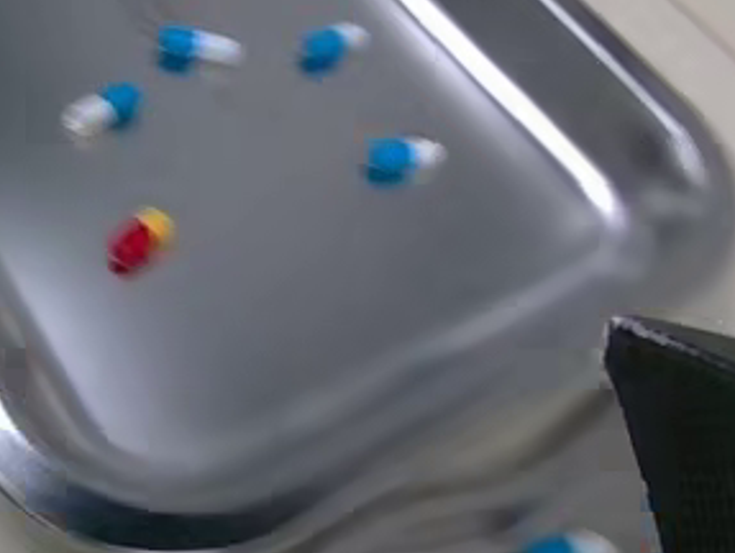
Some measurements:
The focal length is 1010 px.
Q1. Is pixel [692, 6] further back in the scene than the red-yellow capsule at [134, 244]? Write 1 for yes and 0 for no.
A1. 1

